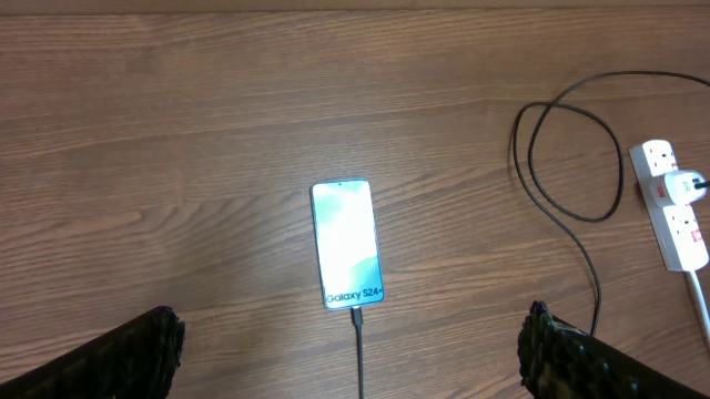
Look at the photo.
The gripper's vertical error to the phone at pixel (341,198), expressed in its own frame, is 5.1in down.
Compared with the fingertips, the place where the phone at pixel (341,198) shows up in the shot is higher.
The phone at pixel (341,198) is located 14.5in from the end effector's fingertips.
